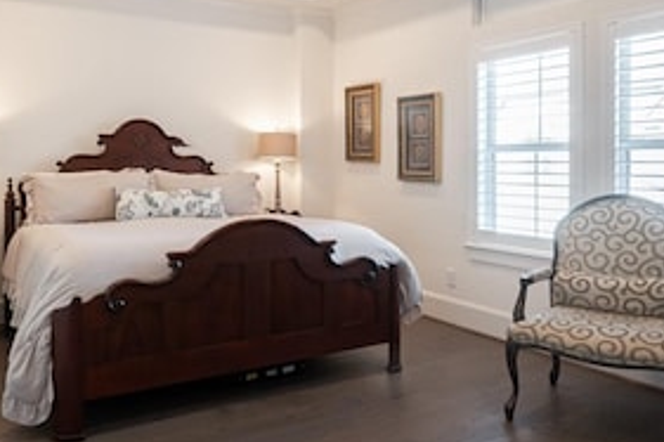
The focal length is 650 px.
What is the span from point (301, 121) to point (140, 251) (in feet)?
10.0

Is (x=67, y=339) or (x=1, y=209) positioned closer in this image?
(x=67, y=339)

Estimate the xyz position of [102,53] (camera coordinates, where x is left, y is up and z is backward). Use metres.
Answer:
(1.86, 1.37, -5.03)

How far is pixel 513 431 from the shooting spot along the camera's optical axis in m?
3.23

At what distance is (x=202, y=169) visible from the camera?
5.44 metres

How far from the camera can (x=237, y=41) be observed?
18.6 ft

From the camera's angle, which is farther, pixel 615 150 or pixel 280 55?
pixel 280 55

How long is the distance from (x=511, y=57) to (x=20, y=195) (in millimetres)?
3634

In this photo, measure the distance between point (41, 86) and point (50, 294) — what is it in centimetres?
250

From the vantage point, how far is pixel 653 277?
3.47 meters

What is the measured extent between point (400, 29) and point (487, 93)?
1.09 meters

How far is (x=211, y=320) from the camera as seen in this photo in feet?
11.2

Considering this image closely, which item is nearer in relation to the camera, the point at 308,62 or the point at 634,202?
the point at 634,202

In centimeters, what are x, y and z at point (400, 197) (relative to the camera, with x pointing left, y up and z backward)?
(-55, 23, -549)

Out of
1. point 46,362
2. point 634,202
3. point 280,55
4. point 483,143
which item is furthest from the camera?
point 280,55

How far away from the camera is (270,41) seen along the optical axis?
5850mm

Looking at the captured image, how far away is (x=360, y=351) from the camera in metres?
4.43

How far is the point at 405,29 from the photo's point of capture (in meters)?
5.26

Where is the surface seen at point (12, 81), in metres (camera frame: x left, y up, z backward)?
(2.41, 1.06, -4.67)

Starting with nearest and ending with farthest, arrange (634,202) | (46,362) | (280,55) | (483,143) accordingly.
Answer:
(46,362), (634,202), (483,143), (280,55)

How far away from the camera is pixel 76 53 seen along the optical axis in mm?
4910

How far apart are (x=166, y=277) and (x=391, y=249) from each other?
4.72 ft

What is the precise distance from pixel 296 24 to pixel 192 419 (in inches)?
152
